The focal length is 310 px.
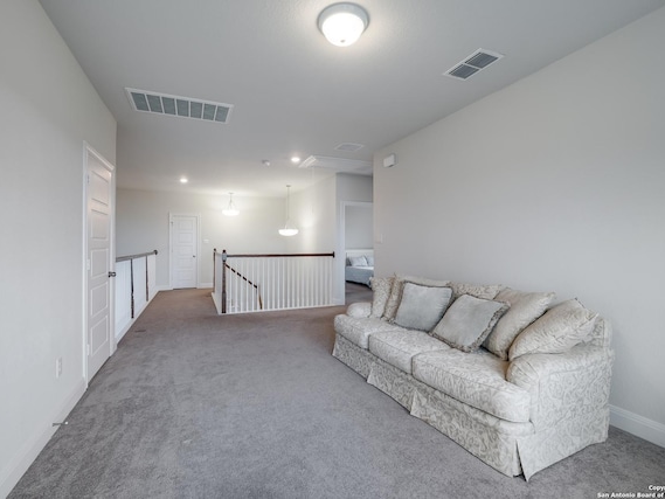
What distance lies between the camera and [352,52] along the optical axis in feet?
8.00

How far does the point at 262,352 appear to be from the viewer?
3.64 m

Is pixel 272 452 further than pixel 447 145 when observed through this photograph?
No

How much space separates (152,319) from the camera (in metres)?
5.12

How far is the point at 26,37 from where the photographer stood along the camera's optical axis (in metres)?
1.76

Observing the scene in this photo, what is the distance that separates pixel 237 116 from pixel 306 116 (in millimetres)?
801

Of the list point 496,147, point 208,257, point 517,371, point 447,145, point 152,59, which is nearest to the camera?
point 517,371

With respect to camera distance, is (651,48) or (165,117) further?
(165,117)

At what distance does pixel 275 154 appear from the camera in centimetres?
515

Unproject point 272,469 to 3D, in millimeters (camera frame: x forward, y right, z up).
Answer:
(1742, -336, -1228)

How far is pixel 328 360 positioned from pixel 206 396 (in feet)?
4.27

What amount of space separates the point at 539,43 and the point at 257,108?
257 centimetres

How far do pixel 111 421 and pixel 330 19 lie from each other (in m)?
3.10

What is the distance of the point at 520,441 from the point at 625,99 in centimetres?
234

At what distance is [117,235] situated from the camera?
26.3 ft

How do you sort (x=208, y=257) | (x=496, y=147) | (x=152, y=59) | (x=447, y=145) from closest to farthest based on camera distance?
1. (x=152, y=59)
2. (x=496, y=147)
3. (x=447, y=145)
4. (x=208, y=257)

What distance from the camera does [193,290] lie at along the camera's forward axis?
8423mm

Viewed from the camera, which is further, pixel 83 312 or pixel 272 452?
pixel 83 312

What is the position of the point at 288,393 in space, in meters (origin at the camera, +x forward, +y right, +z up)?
(2.64, -0.38, -1.22)

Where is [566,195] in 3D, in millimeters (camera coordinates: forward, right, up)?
(2532, 1844, 426)

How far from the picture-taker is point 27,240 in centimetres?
177

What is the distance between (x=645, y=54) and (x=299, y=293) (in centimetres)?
561

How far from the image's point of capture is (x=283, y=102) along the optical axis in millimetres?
3281
